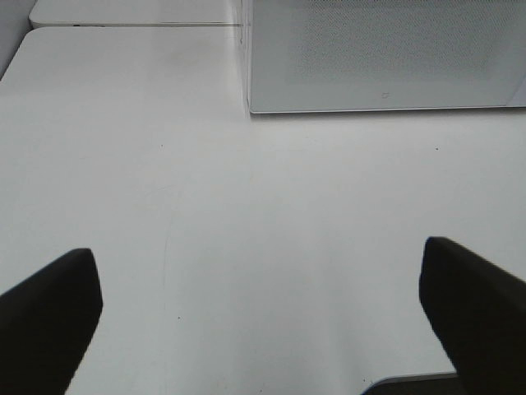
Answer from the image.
- Distance the end effector must still advance to come level with the microwave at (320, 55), in cm?
- 38.9 centimeters.
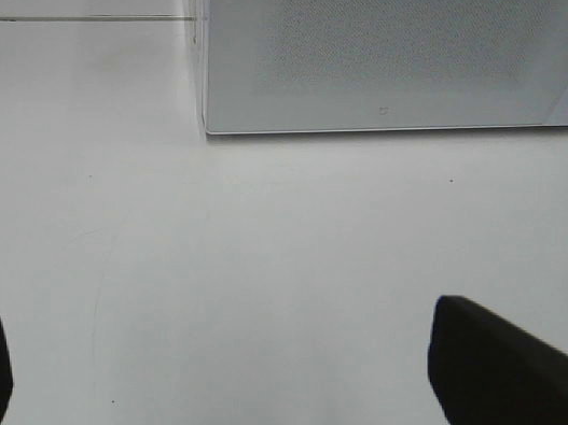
- Distance the end effector must still advance to come level with the microwave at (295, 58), in cm?
- 38.8 centimeters.
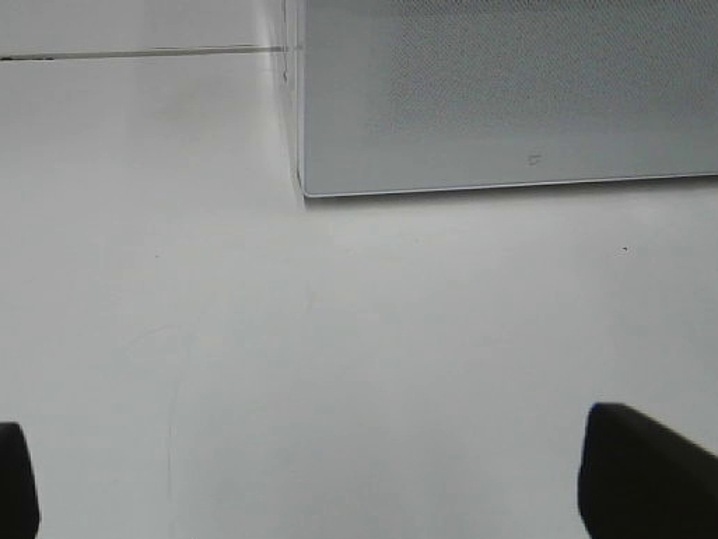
- Distance the end effector must still advance to come level with the microwave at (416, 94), in cm?
- 38.7 centimeters.
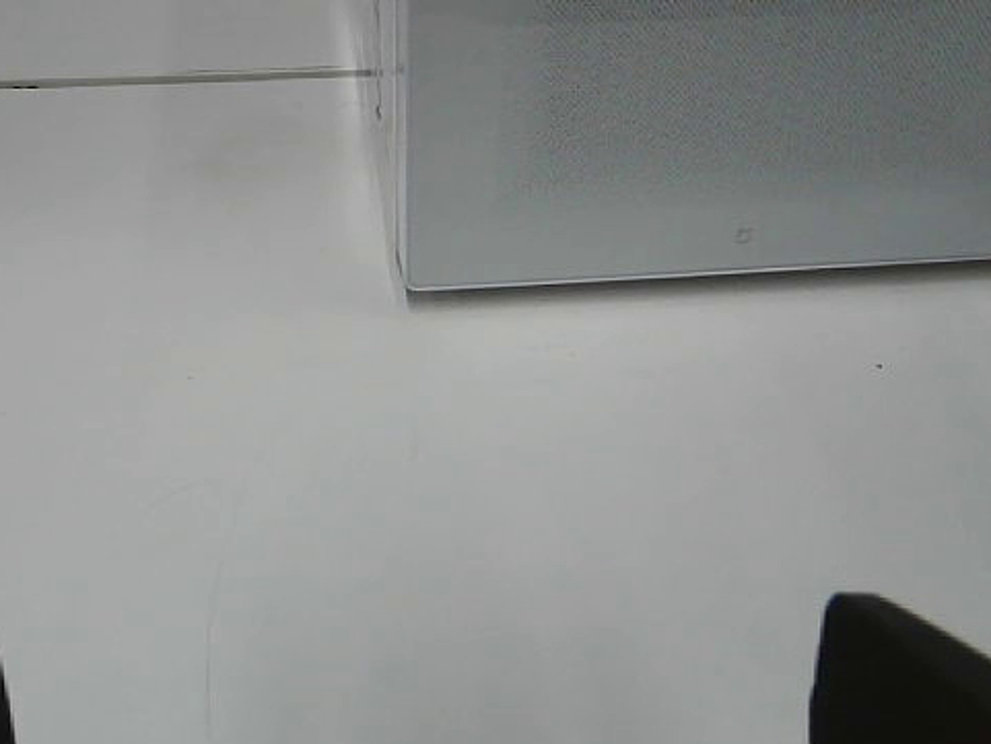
- Distance the end effector must still advance to come level with the microwave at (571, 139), in cm?
- 38.8 centimeters.
